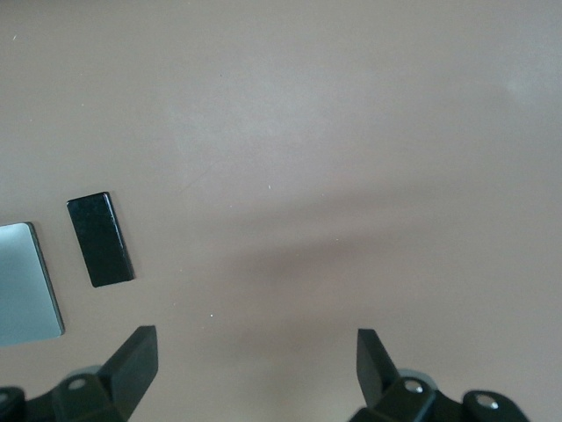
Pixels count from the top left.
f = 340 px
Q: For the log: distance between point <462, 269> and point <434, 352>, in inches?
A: That's roughly 6.4 in.
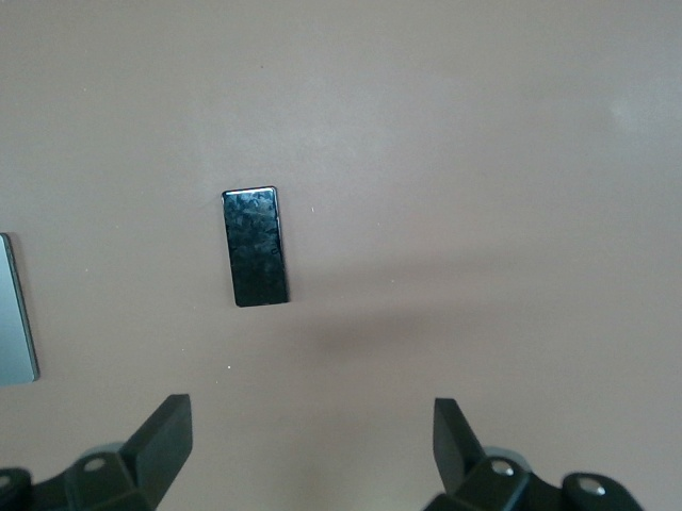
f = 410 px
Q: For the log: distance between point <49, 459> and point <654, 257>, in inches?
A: That's roughly 35.8 in.
